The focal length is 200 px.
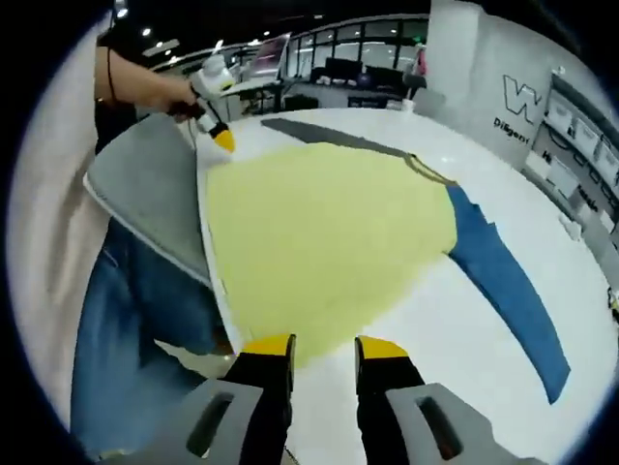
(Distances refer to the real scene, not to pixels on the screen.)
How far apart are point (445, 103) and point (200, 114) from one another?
8.942 ft

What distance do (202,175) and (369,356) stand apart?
1.325 ft

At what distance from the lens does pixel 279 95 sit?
833 millimetres

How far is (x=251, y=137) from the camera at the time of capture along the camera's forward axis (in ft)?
1.570

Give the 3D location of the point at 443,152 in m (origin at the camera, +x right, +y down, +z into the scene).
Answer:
(0.370, -0.272, 0.497)

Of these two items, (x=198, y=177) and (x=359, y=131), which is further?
(x=359, y=131)

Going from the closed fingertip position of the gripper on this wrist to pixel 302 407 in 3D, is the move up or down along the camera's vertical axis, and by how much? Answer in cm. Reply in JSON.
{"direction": "down", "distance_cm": 6.7}

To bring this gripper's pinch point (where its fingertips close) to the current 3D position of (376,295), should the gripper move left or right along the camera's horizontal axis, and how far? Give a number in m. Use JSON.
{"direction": "right", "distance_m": 0.042}

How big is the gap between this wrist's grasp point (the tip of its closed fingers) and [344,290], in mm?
64

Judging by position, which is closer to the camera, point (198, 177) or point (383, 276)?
point (383, 276)

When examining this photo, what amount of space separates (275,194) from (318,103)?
8.934 ft

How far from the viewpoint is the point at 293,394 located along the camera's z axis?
123 mm

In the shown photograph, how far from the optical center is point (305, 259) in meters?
0.213

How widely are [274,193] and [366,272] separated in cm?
17.8

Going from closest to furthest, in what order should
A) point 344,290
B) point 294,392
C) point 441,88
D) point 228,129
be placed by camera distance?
point 294,392 < point 344,290 < point 228,129 < point 441,88

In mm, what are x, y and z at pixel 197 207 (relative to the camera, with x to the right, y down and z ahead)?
(-205, -58, 294)

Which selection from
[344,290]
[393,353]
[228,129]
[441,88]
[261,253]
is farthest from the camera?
[441,88]

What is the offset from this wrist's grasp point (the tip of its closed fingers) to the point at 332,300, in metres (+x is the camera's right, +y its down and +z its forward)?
(-0.001, -0.003, 0.054)

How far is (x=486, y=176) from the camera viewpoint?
431 mm

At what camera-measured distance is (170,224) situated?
19.2cm

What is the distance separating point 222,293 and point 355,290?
129 millimetres

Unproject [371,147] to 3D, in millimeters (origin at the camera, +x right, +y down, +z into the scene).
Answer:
(120, -224, 438)

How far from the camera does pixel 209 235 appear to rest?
23.2cm

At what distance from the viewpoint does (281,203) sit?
0.275 metres

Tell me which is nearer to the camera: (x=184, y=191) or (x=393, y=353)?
(x=393, y=353)

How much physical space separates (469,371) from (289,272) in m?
0.208

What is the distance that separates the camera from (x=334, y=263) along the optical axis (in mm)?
210
